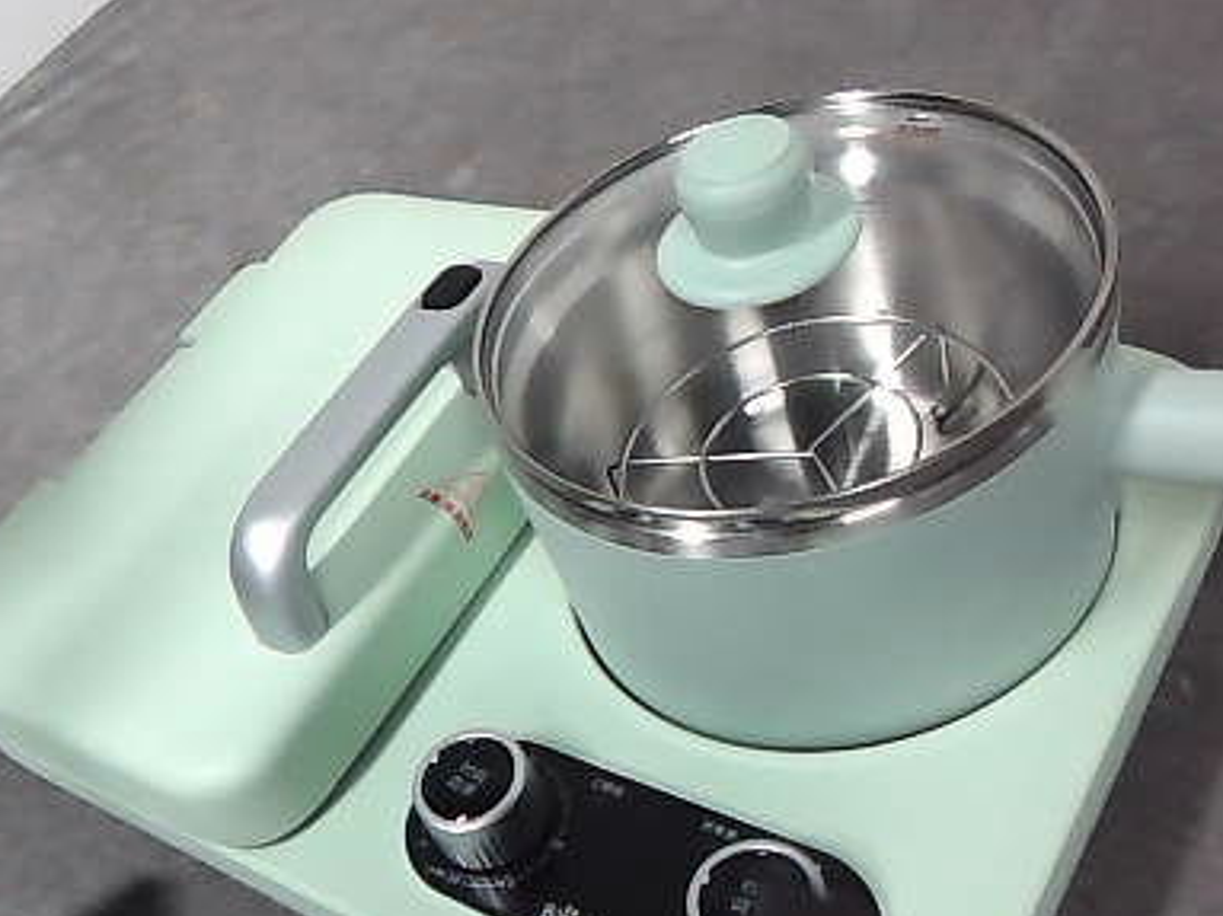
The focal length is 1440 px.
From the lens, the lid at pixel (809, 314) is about 35.6 centimeters away.
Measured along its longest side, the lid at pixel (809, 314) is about 15.1 centimeters.
